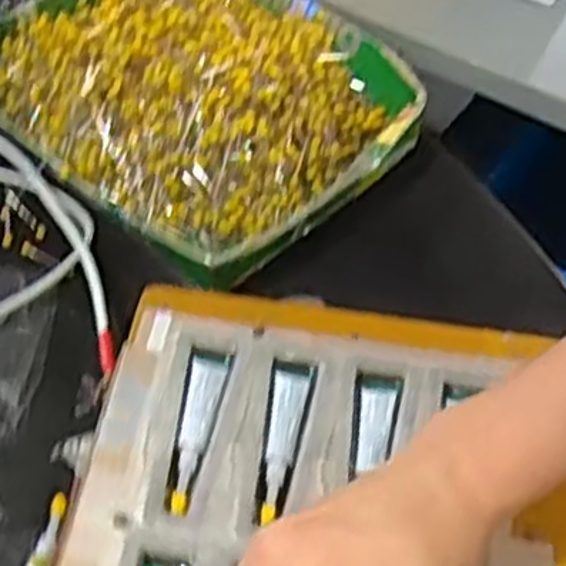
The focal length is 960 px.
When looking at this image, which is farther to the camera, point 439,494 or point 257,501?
point 257,501

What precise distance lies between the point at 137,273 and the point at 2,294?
3.08 inches

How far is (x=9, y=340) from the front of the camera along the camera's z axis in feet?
1.689

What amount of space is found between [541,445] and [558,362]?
35mm

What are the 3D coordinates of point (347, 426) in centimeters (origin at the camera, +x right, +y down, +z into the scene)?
(3.1, 6.9, 45.9)

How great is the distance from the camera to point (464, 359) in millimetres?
473

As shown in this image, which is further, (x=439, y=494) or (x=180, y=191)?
(x=180, y=191)

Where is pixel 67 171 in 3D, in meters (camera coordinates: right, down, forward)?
(-0.126, -0.065, 0.560)

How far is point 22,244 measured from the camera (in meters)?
0.556

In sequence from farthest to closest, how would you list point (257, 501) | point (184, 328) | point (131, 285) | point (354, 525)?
point (131, 285)
point (184, 328)
point (257, 501)
point (354, 525)

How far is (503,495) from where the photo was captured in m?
0.338

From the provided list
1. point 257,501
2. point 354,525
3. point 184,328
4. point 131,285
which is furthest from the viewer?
point 131,285

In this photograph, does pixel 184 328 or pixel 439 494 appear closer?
pixel 439 494

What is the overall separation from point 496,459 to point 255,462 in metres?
0.132

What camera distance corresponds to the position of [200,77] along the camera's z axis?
0.576m

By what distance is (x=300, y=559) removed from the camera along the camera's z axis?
0.309 m

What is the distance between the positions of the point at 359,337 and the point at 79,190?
0.634 ft

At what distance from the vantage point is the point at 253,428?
0.448 m

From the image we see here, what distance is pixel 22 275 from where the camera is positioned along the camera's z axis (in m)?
0.544

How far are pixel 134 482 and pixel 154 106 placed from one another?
254 mm

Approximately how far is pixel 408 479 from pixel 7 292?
0.286 meters

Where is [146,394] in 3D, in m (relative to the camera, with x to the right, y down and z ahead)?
(-0.066, 0.053, 0.454)

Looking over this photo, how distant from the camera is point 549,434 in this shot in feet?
1.138
